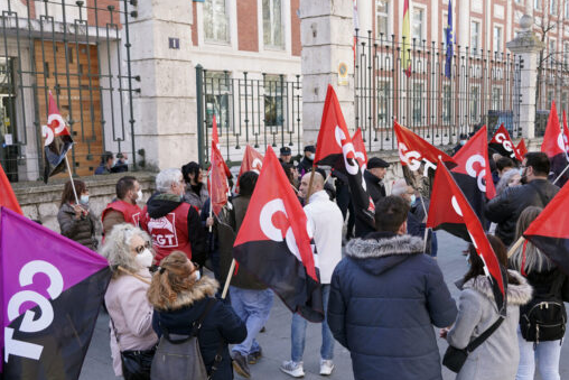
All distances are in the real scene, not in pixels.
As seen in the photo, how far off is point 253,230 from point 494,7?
38381 mm

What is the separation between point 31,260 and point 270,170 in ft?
5.37

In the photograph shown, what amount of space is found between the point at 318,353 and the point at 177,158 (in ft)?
12.5

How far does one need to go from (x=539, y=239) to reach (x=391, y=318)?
1329mm

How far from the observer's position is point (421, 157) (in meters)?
6.64

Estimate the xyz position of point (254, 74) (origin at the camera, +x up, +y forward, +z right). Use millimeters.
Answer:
(4602, 23813, -1176)

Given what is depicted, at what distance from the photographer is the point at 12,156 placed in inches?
531

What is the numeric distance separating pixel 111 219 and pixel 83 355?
2.69 m

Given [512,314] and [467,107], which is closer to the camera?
[512,314]

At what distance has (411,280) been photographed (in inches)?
122

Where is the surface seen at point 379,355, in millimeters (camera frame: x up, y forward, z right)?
(-893, 3151, 510)

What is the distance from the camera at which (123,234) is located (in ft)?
12.1

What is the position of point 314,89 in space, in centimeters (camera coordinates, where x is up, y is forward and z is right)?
(174, 1024, 52)

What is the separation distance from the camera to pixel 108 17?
17042mm

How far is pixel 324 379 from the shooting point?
206 inches

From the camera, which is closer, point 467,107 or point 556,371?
point 556,371

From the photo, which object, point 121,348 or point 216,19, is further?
point 216,19

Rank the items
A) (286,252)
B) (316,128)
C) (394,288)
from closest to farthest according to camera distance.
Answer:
(394,288) → (286,252) → (316,128)

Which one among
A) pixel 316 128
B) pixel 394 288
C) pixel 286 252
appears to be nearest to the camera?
pixel 394 288

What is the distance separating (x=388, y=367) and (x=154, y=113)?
594 centimetres

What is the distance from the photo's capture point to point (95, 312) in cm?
326

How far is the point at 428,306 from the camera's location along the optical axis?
3196 millimetres

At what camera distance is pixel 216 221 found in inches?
232
